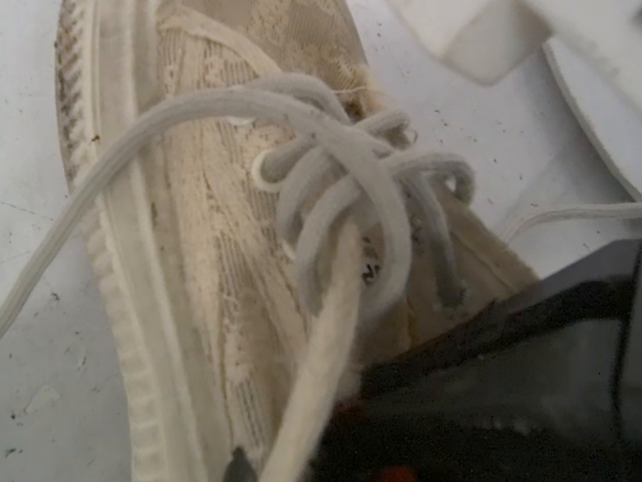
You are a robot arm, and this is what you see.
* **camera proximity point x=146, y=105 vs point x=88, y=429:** point x=146, y=105
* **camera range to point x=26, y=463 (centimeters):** 14.8
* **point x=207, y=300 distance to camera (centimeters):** 10.5
